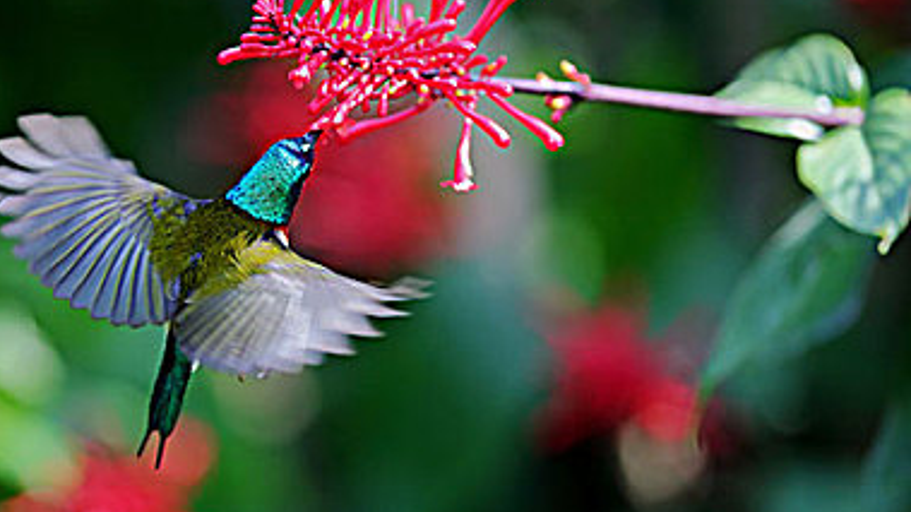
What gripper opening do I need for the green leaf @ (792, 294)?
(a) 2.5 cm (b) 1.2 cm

a

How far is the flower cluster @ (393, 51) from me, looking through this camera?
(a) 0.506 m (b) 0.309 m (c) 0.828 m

a

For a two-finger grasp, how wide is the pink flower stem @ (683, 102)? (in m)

0.003 m.

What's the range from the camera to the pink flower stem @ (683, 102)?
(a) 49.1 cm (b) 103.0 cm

a

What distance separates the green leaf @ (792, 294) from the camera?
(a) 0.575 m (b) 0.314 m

a

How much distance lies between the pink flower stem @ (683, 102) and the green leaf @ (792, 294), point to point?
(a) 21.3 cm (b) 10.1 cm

b

